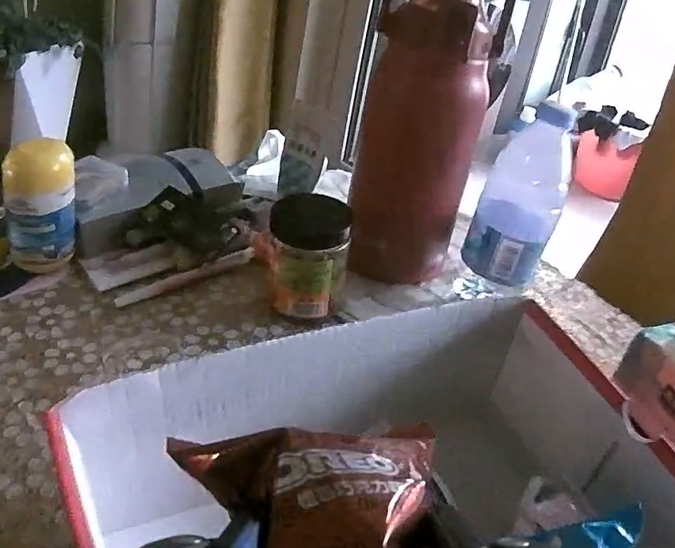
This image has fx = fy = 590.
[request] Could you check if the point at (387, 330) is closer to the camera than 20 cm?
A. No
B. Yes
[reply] A
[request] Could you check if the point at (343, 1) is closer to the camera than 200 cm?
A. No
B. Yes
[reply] B
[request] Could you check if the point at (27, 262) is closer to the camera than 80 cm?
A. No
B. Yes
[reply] B
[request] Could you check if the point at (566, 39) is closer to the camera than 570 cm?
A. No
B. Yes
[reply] B
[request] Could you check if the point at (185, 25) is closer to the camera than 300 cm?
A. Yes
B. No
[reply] A
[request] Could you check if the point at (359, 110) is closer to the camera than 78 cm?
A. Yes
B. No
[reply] B
